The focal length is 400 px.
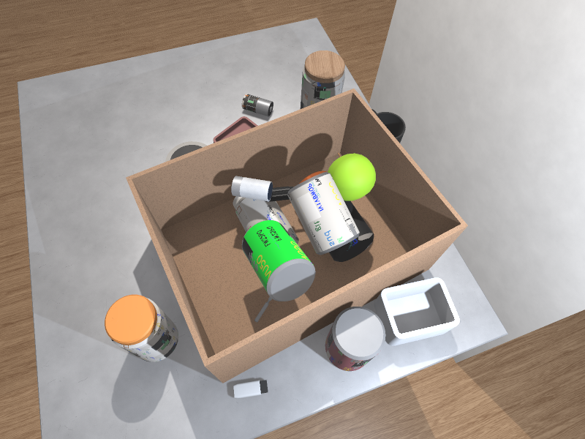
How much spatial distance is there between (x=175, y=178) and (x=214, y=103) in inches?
12.53

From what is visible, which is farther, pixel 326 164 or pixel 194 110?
pixel 194 110

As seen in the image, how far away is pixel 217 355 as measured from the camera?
47.8 cm

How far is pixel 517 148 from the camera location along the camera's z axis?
850 millimetres

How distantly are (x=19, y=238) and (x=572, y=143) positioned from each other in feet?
5.909

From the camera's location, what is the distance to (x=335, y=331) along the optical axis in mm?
555

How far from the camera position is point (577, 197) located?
74.7 cm

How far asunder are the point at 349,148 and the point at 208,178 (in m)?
0.284

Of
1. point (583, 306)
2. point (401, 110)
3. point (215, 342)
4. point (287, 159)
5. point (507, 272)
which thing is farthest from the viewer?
point (401, 110)

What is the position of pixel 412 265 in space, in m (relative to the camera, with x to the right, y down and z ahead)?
(0.181, 0.069, 0.607)

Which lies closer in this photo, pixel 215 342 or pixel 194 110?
pixel 215 342

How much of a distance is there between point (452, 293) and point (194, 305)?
44.3cm

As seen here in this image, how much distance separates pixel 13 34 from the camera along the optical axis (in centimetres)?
213.1

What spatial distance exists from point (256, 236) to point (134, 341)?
0.211 metres

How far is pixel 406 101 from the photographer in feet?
3.956

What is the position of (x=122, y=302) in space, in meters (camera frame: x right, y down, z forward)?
(-0.228, 0.111, 0.540)

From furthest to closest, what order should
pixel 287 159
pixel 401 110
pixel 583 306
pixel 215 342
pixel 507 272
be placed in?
pixel 401 110 > pixel 507 272 > pixel 583 306 > pixel 287 159 > pixel 215 342

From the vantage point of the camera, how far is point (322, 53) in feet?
2.583

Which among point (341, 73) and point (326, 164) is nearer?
point (341, 73)

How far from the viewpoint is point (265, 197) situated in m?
0.646

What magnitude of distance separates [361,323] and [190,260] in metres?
0.324

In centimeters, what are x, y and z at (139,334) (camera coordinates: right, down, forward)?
(-19.8, 14.9, 52.1)

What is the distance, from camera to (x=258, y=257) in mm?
566
